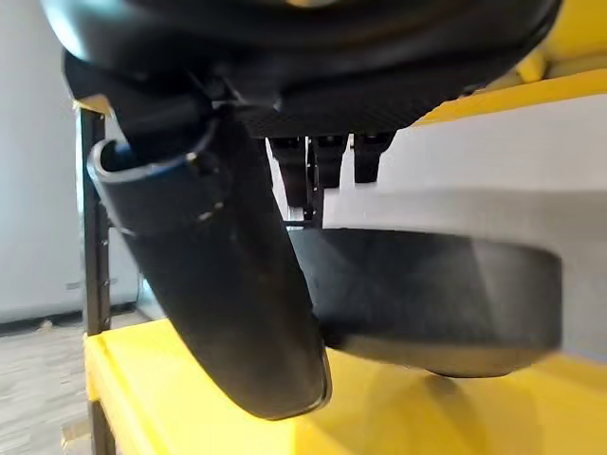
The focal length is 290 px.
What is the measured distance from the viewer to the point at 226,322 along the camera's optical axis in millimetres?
70

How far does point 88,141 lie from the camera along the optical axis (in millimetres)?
459

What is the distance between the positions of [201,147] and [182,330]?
0.149 ft

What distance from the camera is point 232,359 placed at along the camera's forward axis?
0.262 feet

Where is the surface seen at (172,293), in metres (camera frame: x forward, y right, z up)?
(0.064, -0.029, -0.013)

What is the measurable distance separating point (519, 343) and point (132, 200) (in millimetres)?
117

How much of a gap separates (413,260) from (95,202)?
0.521m

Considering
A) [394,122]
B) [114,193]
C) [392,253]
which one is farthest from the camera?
[392,253]

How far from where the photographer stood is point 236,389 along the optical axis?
9.0 cm

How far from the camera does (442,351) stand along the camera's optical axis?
0.096m

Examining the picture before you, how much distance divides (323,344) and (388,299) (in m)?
0.028

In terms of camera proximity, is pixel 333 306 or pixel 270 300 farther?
pixel 333 306

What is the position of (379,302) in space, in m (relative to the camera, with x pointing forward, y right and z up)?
(0.100, 0.027, -0.023)

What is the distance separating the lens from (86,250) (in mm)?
459

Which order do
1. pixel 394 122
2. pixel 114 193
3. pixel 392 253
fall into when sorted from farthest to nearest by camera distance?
1. pixel 392 253
2. pixel 394 122
3. pixel 114 193

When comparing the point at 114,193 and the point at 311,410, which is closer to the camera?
the point at 114,193

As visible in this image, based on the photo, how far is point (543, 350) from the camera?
0.097 meters

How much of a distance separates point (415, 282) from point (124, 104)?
9.6cm

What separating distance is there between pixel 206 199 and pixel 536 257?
0.116m

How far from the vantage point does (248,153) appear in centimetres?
6.0

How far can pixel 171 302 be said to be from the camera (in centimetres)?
6.6

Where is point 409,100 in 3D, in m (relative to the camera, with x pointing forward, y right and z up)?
(0.062, 0.023, 0.029)

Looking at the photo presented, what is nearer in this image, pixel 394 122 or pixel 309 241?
pixel 394 122
